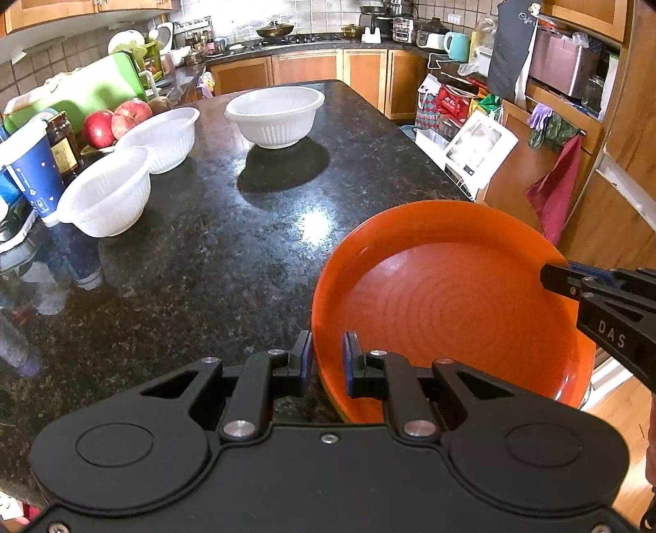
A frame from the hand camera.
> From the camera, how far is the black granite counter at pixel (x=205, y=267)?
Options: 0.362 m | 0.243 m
0.243 m
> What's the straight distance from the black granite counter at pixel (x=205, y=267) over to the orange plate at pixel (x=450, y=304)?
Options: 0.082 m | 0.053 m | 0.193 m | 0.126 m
0.193 m
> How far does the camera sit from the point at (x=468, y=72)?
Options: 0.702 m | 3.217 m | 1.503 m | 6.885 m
1.503 m
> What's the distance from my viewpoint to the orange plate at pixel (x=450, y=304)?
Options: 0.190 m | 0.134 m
0.190 m
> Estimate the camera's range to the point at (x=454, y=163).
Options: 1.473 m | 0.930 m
1.473 m
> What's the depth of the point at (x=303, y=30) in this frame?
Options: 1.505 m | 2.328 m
2.328 m
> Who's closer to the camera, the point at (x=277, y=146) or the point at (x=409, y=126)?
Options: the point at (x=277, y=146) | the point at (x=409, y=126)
the point at (x=277, y=146)
